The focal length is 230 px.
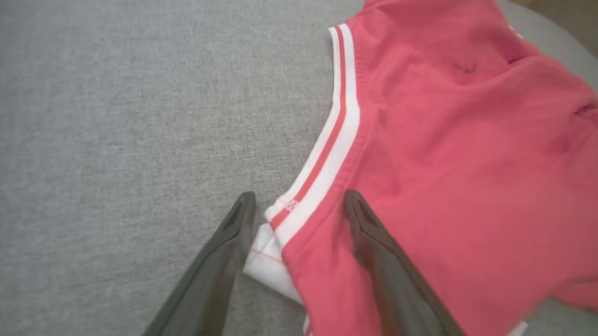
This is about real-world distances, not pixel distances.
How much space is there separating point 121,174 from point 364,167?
0.109 m

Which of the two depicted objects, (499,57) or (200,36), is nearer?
(200,36)

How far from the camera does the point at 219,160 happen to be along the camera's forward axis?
10.6 centimetres

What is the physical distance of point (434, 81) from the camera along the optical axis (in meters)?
0.148

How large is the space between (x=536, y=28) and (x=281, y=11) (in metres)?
0.406

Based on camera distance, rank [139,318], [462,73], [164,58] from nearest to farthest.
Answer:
[139,318] → [164,58] → [462,73]

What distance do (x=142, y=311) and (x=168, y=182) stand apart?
5.0cm

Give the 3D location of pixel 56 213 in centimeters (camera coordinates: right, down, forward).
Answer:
(-9.4, 1.4, 8.3)

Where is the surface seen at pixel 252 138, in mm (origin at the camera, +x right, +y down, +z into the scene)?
(-24, -20, 114)

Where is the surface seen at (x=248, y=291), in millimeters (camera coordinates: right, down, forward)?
(-21, 46, 91)

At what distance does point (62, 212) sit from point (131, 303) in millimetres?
45

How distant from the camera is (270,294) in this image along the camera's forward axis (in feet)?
0.304

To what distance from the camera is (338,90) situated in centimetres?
13.7

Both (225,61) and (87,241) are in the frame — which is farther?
(225,61)

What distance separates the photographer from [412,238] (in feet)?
0.339

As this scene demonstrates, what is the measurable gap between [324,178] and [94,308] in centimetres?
10.2

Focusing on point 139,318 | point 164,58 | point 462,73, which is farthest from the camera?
point 462,73

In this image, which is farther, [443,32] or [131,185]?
[443,32]

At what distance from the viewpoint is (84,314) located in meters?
0.075

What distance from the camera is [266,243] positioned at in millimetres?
95

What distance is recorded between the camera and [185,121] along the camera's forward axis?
0.109 metres

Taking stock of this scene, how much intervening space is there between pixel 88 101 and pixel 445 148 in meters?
0.188

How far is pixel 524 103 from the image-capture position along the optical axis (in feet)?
0.517
